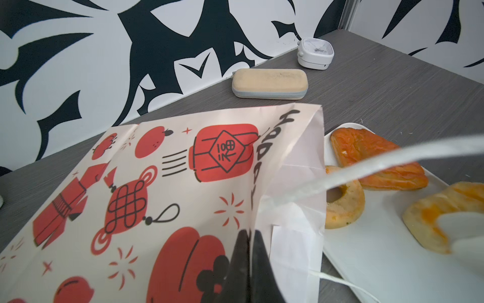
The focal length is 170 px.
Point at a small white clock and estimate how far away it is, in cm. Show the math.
Location: (315, 49)
Edge pixels: (297, 51), (333, 56)
Size in the image = sqrt((333 - 297)**2 + (56 - 51)**2) = 36 px
Physical size ~ 9.3 cm
Distance = focal length * physical size / size in the image = 170 * 9.3 / 36 = 43.9 cm
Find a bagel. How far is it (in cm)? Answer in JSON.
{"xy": [345, 209], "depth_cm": 22.7}
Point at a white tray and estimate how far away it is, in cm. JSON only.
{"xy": [379, 258], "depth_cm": 22.2}
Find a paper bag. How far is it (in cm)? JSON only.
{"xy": [143, 229], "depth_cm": 13.4}
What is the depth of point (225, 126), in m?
0.159
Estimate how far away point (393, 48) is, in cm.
57.3
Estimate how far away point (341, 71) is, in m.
0.468
